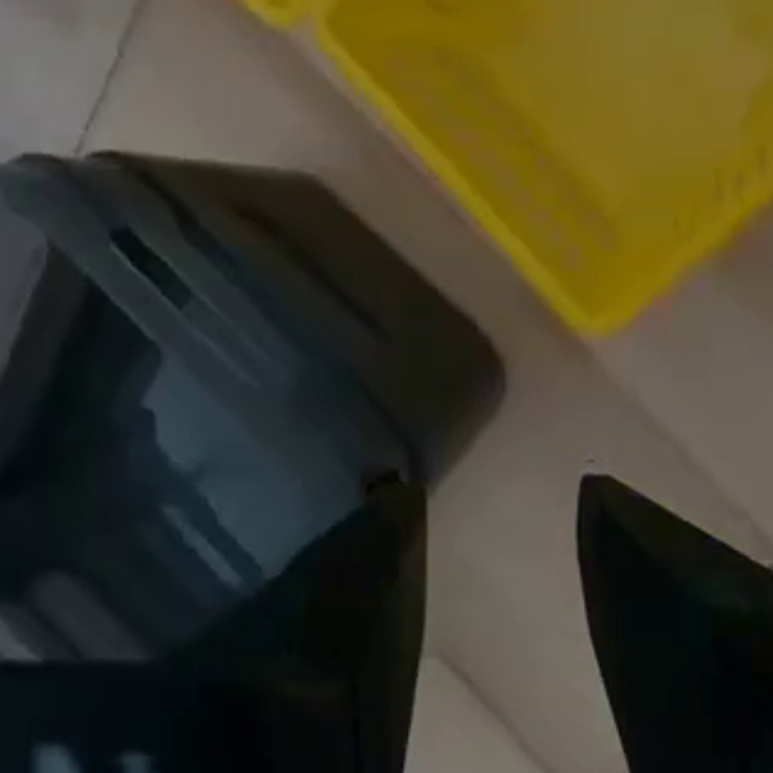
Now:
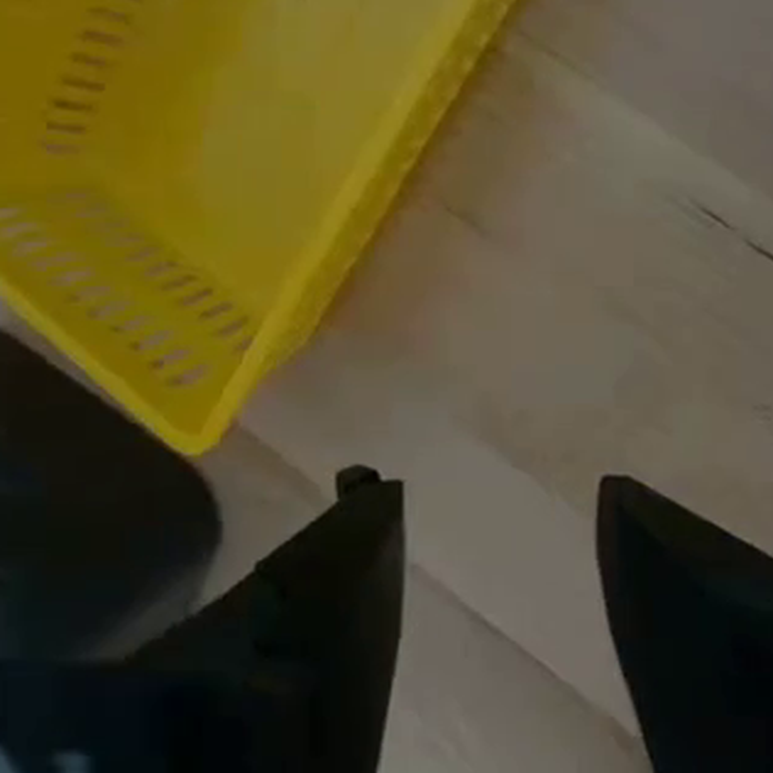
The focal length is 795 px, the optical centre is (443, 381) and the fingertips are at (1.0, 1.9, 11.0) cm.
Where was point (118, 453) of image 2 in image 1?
[440, 315]
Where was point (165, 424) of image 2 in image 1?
[565, 299]
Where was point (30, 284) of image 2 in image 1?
[439, 139]
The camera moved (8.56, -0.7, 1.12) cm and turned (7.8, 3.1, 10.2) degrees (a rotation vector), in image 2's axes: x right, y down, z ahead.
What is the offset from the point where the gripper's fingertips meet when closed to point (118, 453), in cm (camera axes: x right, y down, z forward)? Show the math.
Same point in image 1: (440, 315)
Lens distortion: small
Without the rotation = (440, 315) rotated by (-7.8, -3.1, -10.2) degrees = (395, 428)
Disparity in x = 395 - 118 = 277 px
Pixels from centre = 395 - 443 = -48 px
Depth = (focal length * move right - pixels from centre * move ahead) / disparity = (795 * 8.56 - (-48) * 1.12) / 277 = (6805.2 - (-53.76)) / 277 = 6858.96 / 277 = 24.8 cm
Right of the camera = (x - centre x) * depth / focal length = (118 - 443) * 24.8 / 795 = -10.1 cm
Down from the camera = (y - centre y) * depth / focal length = (453 - 381) * 24.8 / 795 = 2.2 cm
From the fingertips = (right, down, depth) - fingertips = (-10.1, 2.2, 24.8) - (1.0, 1.9, 11.0) = (-11.1, 0.3, 13.8) cm
Between the fingers? no
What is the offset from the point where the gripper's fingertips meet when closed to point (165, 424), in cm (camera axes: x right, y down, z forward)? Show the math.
Same point in image 1: (565, 299)
Lens distortion: small
Without the rotation = (565, 299) rotated by (-7.8, -3.1, -10.2) degrees = (514, 391)
Disparity in x = 514 - 165 = 349 px
Pixels from centre = 514 - 443 = 71 px
Depth = (focal length * move right - pixels from centre * move ahead) / disparity = (795 * 8.56 - 71 * 1.12) / 349 = (6805.2 - 79.52) / 349 = 6725.68 / 349 = 19.3 cm
Right of the camera = (x - centre x) * depth / focal length = (165 - 443) * 19.3 / 795 = -6.7 cm
Down from the camera = (y - centre y) * depth / focal length = (424 - 381) * 19.3 / 795 = 1.0 cm
From the fingertips = (right, down, depth) - fingertips = (-6.7, 1.0, 19.3) - (1.0, 1.9, 11.0) = (-7.7, -0.9, 8.3) cm
Between the fingers? no
